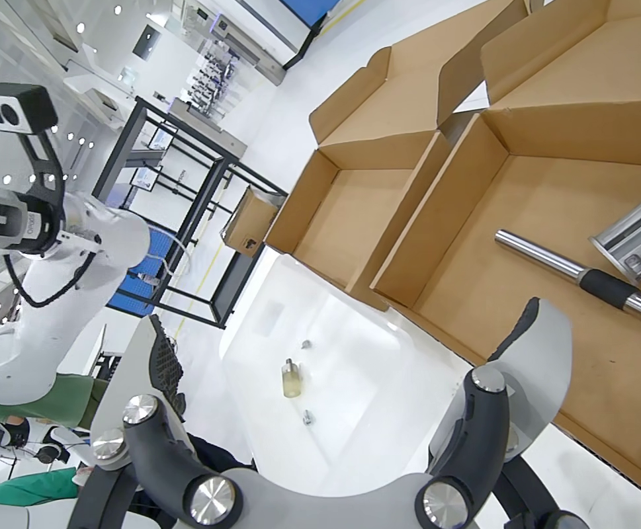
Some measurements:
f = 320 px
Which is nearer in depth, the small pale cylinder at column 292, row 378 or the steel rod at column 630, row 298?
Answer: Closer: the steel rod
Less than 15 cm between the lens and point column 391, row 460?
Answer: nope
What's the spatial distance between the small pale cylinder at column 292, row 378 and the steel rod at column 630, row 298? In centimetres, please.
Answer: Straight line: 39.7 cm.
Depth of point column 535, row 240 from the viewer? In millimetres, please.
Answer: Close to 273 mm.
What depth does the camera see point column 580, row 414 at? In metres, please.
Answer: 0.194 m.
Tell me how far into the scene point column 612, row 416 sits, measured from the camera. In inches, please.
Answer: It's about 7.1 in away.
